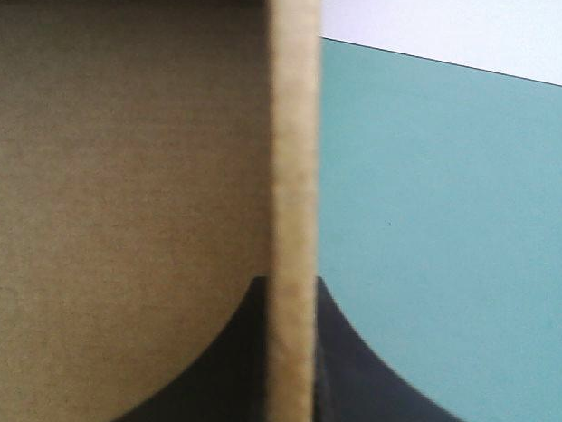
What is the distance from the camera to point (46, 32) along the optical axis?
0.151 meters

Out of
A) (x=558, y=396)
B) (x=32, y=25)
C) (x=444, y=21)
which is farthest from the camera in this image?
(x=444, y=21)

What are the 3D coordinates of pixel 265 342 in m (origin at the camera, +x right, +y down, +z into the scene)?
(-0.003, 0.025, 0.086)

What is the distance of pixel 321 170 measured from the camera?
47.8 cm

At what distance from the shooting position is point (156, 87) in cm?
15.3

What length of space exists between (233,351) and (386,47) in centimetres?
51.9

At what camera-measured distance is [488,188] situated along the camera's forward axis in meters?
0.458

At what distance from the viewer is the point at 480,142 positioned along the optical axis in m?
0.478

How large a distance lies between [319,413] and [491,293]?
404 millimetres

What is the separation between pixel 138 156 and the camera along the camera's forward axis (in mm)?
157

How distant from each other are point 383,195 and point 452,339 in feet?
0.490

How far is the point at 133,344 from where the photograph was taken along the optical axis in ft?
0.555

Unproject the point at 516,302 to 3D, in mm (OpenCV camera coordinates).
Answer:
(216, 84, 418)

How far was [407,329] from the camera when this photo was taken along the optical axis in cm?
41.6

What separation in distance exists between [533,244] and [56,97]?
432mm

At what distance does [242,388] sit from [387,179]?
42.0cm

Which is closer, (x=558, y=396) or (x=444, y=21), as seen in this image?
(x=558, y=396)

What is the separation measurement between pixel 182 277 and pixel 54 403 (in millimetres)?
69

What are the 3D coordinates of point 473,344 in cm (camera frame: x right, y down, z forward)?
(17.2, 11.9, 40.8)

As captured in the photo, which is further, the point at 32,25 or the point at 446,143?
the point at 446,143

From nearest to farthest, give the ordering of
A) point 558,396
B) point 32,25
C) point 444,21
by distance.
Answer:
point 32,25
point 558,396
point 444,21

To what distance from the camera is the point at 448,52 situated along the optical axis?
1.711 feet

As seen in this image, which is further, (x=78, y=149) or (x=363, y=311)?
(x=363, y=311)
